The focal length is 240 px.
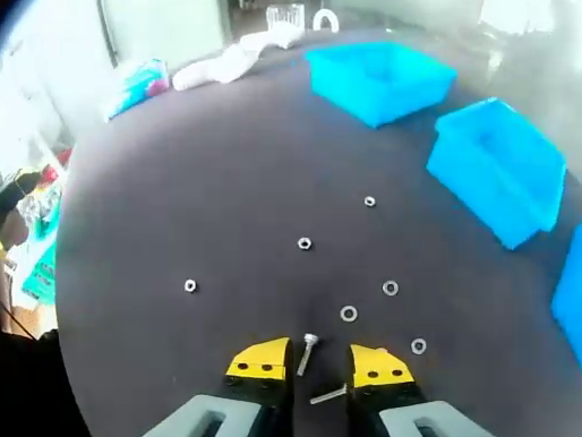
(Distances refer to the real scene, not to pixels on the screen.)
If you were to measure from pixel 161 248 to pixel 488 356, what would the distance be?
0.798ft

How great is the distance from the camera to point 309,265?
0.15 metres

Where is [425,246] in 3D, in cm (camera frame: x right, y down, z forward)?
(9.0, 1.8, 14.4)

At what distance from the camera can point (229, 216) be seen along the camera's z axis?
172mm

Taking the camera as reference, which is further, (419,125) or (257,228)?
(419,125)

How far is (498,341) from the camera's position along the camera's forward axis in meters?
0.10

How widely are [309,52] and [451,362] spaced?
1.038 ft

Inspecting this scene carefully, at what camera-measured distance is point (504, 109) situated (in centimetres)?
17.4

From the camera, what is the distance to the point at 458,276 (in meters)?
0.13

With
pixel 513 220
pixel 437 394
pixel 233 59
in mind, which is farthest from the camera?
pixel 233 59

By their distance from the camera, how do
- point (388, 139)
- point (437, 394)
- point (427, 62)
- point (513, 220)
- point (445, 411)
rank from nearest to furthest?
1. point (445, 411)
2. point (437, 394)
3. point (513, 220)
4. point (388, 139)
5. point (427, 62)

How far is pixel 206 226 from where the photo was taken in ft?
0.55

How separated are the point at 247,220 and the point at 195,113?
184mm

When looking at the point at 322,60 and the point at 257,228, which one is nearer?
the point at 257,228

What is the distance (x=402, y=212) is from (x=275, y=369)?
13.5 cm

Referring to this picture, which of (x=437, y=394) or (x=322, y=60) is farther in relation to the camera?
(x=322, y=60)

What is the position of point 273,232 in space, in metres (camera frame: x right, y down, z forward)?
(-0.012, 0.009, 0.161)

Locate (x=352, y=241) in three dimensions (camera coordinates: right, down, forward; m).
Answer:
(0.040, 0.015, 0.151)

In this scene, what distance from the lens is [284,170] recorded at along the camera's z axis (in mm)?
191

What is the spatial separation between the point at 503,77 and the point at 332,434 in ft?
2.57

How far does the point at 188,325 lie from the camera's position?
0.13 meters

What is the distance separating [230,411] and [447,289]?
0.14 meters

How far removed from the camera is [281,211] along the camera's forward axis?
0.17 m
